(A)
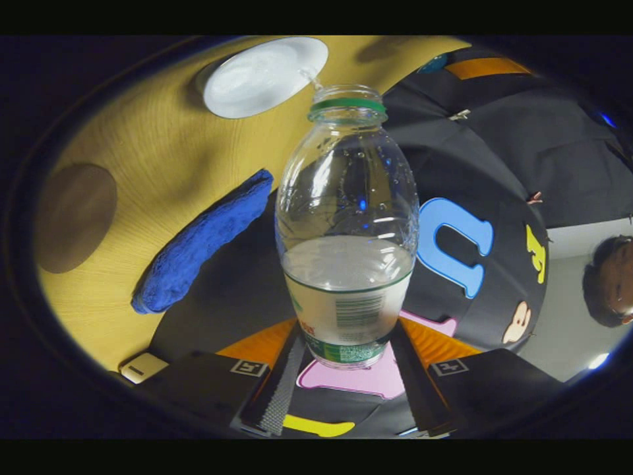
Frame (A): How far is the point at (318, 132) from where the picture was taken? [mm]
Around 75 mm.
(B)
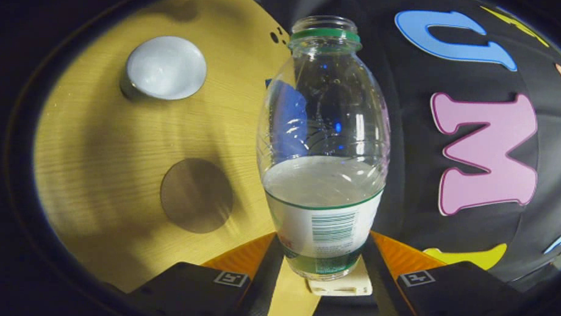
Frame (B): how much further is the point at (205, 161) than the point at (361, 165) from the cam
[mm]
Around 129 mm.
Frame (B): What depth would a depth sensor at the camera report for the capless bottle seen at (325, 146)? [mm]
Around 75 mm.
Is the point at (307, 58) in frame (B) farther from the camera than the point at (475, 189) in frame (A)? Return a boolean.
False
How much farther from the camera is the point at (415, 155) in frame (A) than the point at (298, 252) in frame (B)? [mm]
440 mm.
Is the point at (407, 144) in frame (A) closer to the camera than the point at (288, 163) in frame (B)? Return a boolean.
False
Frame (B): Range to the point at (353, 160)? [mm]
Around 75 mm.
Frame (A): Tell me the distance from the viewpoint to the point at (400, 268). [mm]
Around 81 mm.
